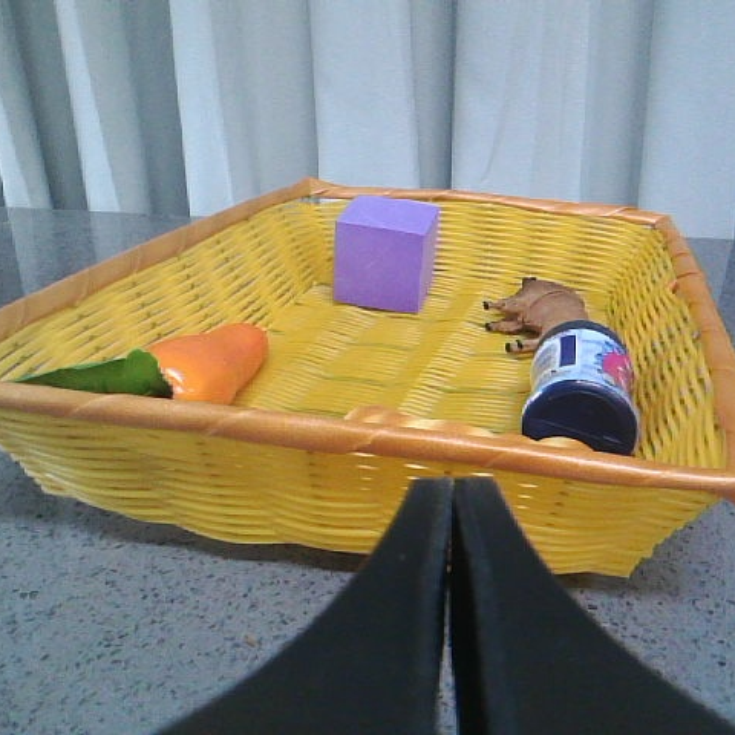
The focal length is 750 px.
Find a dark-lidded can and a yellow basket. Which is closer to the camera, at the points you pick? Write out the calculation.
Dark-lidded can: pixel (581, 398), depth ≈ 30.4 cm
Yellow basket: pixel (274, 467), depth ≈ 23.6 cm
Comparison: 23.6 < 30.4
Closer to the camera: yellow basket
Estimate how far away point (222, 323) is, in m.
0.426
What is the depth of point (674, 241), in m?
0.481
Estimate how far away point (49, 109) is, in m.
0.737
